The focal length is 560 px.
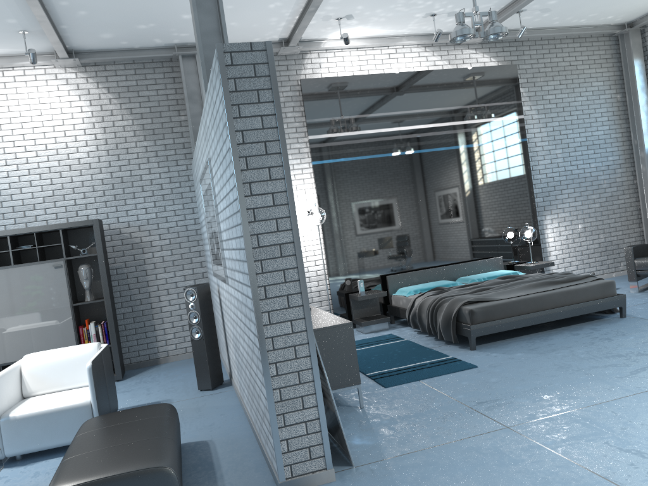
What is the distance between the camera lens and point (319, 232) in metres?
7.30

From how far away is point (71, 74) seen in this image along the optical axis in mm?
7035

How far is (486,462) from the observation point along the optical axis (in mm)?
3144

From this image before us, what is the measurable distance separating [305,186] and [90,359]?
3.85 metres

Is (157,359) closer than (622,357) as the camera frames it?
No

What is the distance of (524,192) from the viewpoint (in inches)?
336

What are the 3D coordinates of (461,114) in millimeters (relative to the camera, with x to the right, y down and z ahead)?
(2027, -1897, 8265)

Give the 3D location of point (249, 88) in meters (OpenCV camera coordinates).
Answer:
(-0.41, -0.85, 3.09)

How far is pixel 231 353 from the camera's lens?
5305 millimetres

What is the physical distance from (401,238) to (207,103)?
4522mm

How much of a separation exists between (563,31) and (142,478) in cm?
867

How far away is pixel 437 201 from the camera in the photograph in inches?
321

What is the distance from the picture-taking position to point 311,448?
315 cm

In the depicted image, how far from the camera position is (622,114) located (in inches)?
362

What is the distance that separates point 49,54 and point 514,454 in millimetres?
6652

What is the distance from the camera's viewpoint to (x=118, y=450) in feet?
10.4

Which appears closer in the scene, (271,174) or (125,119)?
(271,174)

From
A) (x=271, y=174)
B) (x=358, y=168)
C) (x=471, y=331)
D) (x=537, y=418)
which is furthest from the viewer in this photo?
(x=358, y=168)

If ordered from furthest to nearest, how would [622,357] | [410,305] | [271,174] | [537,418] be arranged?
[410,305] > [622,357] > [537,418] > [271,174]

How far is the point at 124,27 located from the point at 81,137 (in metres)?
1.54

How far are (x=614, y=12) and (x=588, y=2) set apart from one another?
3.13 feet

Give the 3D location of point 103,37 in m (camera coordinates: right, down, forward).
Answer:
(-2.56, -2.39, 6.52)

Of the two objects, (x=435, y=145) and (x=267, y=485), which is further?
(x=435, y=145)
